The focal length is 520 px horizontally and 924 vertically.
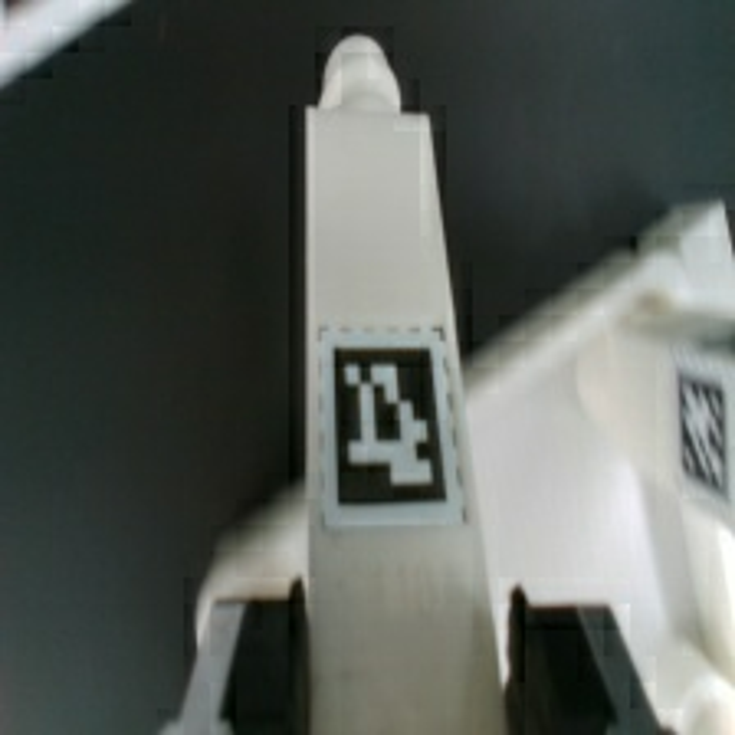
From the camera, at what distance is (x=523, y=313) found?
0.771 ft

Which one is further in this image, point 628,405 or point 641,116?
point 641,116

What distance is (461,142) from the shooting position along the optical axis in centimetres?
22.8

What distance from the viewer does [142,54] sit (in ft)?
0.695

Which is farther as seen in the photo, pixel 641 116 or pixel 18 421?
pixel 641 116

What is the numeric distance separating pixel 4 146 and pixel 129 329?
0.206 feet

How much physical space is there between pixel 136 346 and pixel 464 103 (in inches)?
5.97

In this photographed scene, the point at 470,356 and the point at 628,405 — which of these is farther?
the point at 470,356

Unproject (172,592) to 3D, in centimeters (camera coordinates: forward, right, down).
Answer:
(22.6, -8.7, 5.6)

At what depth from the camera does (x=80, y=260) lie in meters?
0.214

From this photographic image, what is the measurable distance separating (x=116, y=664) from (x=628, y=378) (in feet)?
0.732

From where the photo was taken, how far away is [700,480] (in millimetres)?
172

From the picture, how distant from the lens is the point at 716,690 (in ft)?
0.758

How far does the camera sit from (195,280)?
0.718 ft

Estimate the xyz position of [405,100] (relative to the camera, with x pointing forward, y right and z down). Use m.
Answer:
(0.224, 0.014, -0.064)

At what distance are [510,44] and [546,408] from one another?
93mm

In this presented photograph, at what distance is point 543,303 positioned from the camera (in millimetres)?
236
